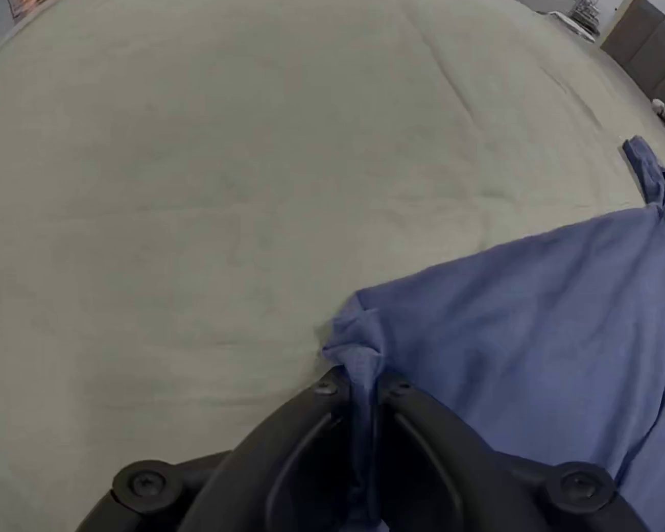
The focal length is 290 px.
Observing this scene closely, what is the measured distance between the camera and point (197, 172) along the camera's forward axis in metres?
0.134

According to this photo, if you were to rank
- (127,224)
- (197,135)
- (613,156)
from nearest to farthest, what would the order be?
(127,224) → (197,135) → (613,156)

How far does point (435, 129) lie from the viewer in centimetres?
16.6

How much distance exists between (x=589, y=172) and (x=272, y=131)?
269 millimetres

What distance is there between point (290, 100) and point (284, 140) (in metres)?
0.036

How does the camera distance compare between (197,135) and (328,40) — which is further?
(328,40)

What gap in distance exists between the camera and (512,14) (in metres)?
0.384

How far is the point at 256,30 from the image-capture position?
0.193 m

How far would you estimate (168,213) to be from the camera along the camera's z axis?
124 mm

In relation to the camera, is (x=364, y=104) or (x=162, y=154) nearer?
(x=162, y=154)

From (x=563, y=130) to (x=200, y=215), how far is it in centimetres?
31.3

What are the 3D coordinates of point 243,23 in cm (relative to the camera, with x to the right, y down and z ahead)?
(-9.0, -22.0, 19.8)

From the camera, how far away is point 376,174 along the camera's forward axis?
0.145m

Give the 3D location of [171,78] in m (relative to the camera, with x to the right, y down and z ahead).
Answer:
(-0.121, -0.130, 0.160)

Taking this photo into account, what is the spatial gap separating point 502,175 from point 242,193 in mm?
157

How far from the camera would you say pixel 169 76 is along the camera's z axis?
161 mm

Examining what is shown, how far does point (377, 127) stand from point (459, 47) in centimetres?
19.5

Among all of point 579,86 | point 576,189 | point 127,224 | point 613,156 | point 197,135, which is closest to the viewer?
point 127,224

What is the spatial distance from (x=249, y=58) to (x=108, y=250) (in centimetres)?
16.5

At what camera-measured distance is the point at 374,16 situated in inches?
9.08

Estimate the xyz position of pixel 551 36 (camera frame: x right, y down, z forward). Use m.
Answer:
(0.490, -0.523, 0.386)

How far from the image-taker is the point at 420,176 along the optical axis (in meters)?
0.149
